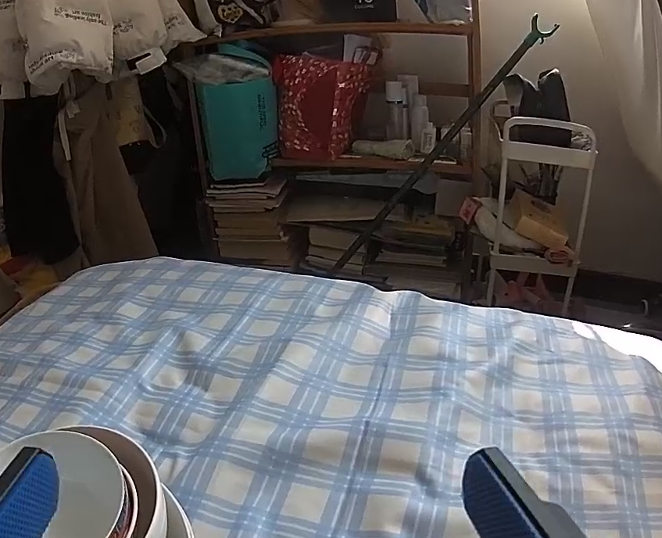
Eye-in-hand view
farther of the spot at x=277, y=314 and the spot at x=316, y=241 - The spot at x=316, y=241
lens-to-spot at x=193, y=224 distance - 1295 millimeters
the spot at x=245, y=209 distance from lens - 1209 millimeters
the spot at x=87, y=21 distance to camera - 783 millimeters
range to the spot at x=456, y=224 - 1191 millimeters
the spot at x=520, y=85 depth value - 854 millimeters
